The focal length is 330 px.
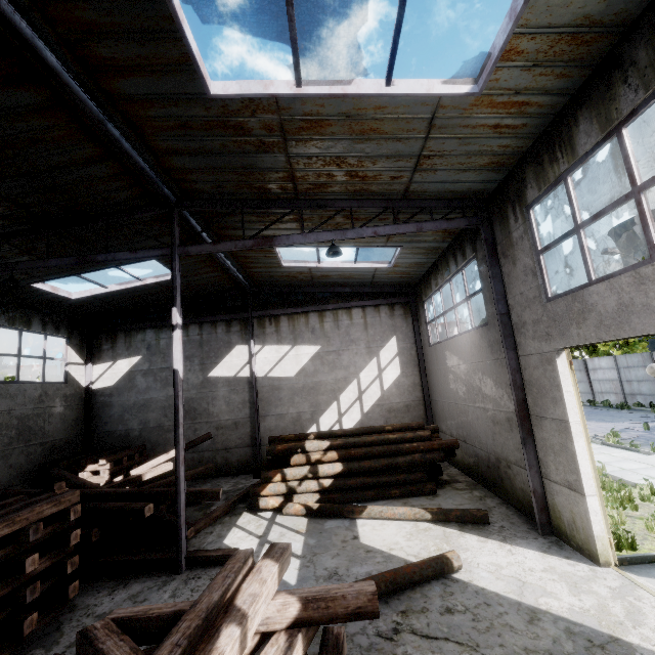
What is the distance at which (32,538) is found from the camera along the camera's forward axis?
5441 millimetres

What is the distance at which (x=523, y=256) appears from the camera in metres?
7.09

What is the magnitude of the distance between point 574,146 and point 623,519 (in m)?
7.92

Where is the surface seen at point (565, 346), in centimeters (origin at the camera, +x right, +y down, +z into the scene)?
(443, 35, 610)

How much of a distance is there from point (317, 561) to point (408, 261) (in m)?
10.1

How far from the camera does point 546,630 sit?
4.54 meters

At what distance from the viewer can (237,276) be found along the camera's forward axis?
14047 millimetres

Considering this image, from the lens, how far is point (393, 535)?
25.3 ft

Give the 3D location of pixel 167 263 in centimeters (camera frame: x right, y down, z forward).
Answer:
(-584, -233, 1195)

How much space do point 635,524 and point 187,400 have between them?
15734 millimetres

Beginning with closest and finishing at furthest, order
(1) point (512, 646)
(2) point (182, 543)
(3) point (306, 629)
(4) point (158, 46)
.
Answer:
(3) point (306, 629) → (1) point (512, 646) → (4) point (158, 46) → (2) point (182, 543)

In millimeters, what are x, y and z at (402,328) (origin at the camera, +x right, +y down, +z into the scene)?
(3637, 25, 15836)

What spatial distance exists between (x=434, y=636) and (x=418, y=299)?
12476mm

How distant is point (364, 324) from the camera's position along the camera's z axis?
15.9 meters

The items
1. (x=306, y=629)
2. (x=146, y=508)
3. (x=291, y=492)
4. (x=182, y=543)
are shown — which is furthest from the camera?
(x=291, y=492)

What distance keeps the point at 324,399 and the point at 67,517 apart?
1030 cm

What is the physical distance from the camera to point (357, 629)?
16.1 ft

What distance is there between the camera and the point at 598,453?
1286cm

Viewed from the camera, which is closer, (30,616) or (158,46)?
(158,46)

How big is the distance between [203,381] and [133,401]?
133 inches

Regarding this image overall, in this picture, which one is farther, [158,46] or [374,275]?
[374,275]

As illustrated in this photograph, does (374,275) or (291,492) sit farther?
(374,275)

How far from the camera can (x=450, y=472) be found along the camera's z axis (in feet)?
39.9
